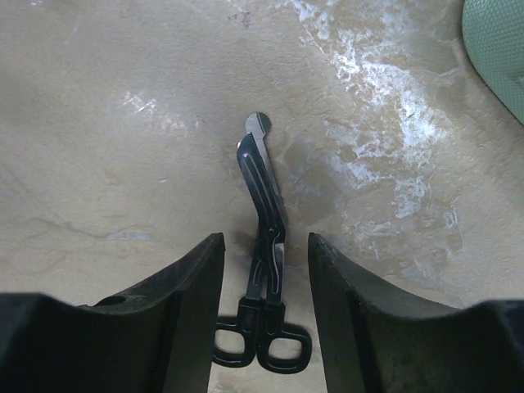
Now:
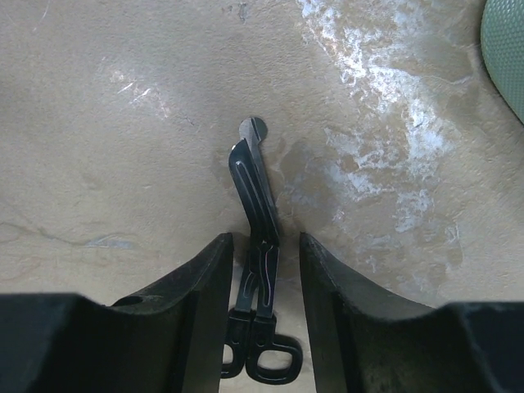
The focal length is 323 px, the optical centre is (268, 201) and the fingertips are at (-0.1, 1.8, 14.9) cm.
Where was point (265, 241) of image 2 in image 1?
[272, 229]
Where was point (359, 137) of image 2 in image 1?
[356, 128]
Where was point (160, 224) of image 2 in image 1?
[175, 216]
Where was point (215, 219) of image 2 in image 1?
[225, 210]
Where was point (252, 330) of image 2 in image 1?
[262, 318]
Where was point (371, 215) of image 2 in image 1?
[371, 202]
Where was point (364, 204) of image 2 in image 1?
[364, 191]
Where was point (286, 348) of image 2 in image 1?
[295, 336]
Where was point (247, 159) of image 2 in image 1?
[254, 152]
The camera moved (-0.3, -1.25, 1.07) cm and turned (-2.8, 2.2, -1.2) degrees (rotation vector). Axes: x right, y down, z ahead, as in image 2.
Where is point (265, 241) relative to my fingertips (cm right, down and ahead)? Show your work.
In image 1: (272, 229)
Lens distortion: small
With the camera's turn undone = (272, 229) rotated by (2.8, -2.2, 1.2) degrees = (259, 213)
Shift in y = 213 - 241 = -28 px
Pixels from centre = 213 - 201 = 12 px
Depth = (focal length * move down - pixels from centre * move ahead) / shift = (323 * (-1.25) - 12 * 1.07) / (-28) = (-403.75 - 12.84) / (-28) = -416.59 / (-28) = 14.9 cm
Right of the camera = (x - centre x) * depth / focal length = (265 - 268) * 14.9 / 323 = -0.1 cm
Down from the camera = (y - centre y) * depth / focal length = (241 - 201) * 14.9 / 323 = 1.8 cm
From the fingertips = (right, down, depth) - fingertips = (-0.1, 1.8, 14.9) - (-0.1, 1.8, 14.9) = (0.0, 0.0, 0.0) cm
Between the fingers? yes
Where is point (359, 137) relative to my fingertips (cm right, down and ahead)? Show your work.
In image 1: (356, 128)
Lens distortion: small
With the camera's turn undone = (356, 128) rotated by (2.8, -2.2, 1.2) degrees = (345, 114)
Shift in y = 114 - 137 = -23 px
Pixels from centre = 114 - 201 = -87 px
Depth = (focal length * move down - pixels from centre * move ahead) / shift = (323 * (-1.25) - (-87) * 1.07) / (-23) = (-403.75 - (-93.09)) / (-23) = -310.66 / (-23) = 13.5 cm
Right of the camera = (x - centre x) * depth / focal length = (359 - 268) * 13.5 / 323 = 3.8 cm
Down from the camera = (y - centre y) * depth / focal length = (137 - 201) * 13.5 / 323 = -2.7 cm
From the fingertips = (right, down, depth) - fingertips = (3.8, -2.7, 13.5) - (-0.1, 1.8, 14.9) = (3.9, -4.5, -1.4) cm
Between the fingers? no
